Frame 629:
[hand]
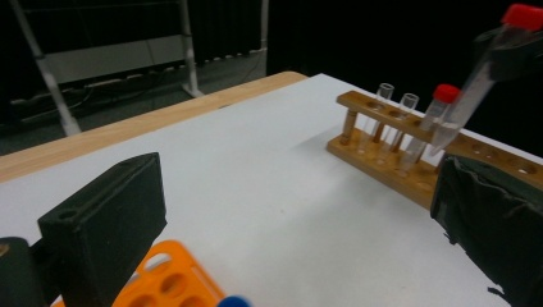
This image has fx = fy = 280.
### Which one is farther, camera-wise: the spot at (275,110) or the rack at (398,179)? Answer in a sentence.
The spot at (275,110) is deeper.

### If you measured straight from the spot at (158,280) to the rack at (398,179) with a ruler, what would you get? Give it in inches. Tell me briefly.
About 11.1 in, straight-line.

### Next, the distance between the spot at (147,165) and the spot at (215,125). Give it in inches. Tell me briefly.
About 14.6 in.

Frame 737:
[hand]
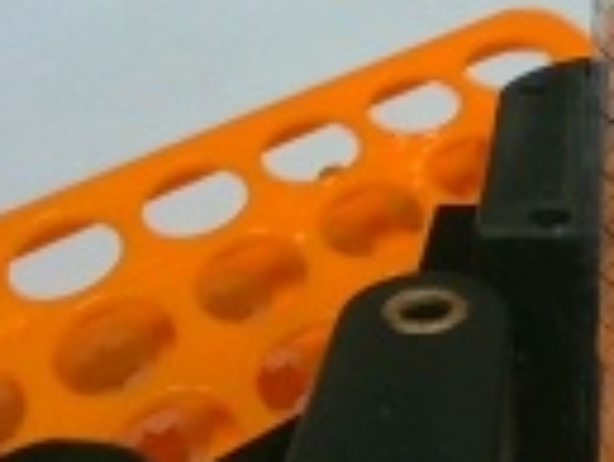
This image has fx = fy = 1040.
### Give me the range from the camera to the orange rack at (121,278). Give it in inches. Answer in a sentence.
It's about 7.2 in away.

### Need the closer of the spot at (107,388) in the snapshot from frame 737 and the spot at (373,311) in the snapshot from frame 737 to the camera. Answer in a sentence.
The spot at (373,311) in the snapshot from frame 737 is in front.

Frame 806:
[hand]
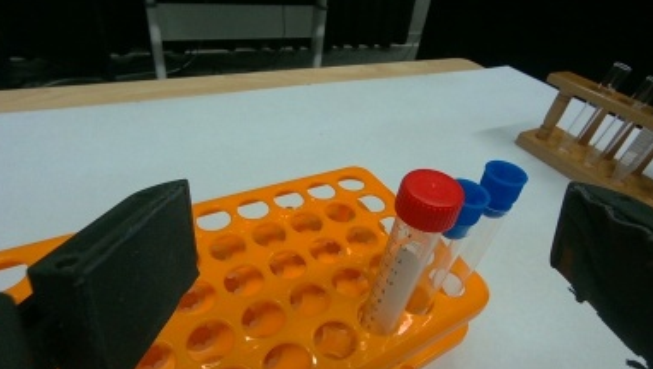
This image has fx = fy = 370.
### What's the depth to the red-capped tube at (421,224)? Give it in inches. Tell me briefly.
4.6 in.

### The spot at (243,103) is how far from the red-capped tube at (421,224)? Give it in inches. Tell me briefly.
About 13.3 in apart.

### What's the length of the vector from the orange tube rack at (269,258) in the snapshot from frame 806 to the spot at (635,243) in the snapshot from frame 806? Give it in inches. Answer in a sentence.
That's roughly 5.9 in.

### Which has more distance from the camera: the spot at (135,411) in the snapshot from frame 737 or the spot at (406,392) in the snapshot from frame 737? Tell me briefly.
the spot at (135,411) in the snapshot from frame 737

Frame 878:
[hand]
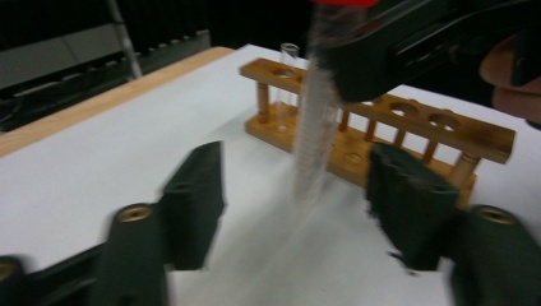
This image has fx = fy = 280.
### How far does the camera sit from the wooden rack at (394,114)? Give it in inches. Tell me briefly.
Roughly 8.6 in from the viewpoint.

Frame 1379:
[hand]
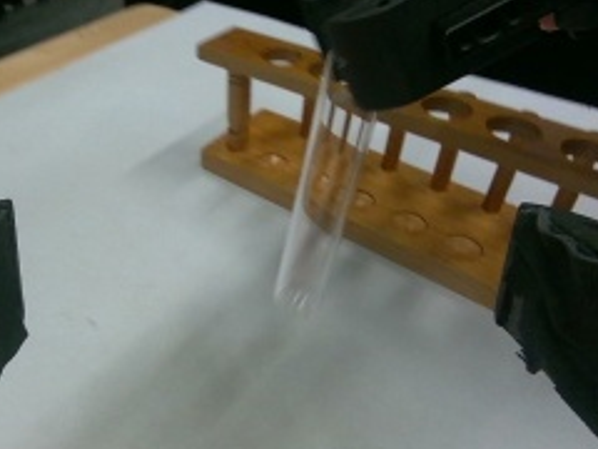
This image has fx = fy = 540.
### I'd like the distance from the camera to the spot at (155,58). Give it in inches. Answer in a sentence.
The camera is 18.4 in from the spot at (155,58).

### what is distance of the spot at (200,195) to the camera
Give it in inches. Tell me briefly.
13.0 in or so.

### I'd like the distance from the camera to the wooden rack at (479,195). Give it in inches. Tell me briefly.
Somewhere near 12.9 in.

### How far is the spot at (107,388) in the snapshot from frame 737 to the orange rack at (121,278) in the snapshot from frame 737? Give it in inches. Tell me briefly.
Straight line: 0.7 in.

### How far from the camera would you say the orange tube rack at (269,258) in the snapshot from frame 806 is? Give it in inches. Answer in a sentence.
The orange tube rack at (269,258) in the snapshot from frame 806 sits about 7.3 in away.

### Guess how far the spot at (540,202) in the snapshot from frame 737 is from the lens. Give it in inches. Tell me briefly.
Roughly 3.1 in from the viewpoint.

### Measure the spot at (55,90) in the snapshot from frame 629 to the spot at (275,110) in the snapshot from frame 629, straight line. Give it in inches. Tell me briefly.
Approximately 55.9 in.

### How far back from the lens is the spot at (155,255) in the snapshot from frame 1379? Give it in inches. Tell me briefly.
Roughly 11.4 in from the viewpoint.

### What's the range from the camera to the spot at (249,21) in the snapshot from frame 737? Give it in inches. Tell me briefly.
Looks like 12.3 in.

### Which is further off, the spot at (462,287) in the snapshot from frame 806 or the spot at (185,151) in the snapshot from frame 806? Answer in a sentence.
I'd go with the spot at (185,151) in the snapshot from frame 806.

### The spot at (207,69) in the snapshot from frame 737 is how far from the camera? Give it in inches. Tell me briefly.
11.7 in or so.

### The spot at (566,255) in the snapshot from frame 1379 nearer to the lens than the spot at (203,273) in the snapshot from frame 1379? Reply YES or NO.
YES.

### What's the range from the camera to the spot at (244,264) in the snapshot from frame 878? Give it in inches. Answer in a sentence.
I'd estimate 8.5 in.

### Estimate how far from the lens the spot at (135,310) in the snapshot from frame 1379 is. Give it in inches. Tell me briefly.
Estimated at 10.3 in.

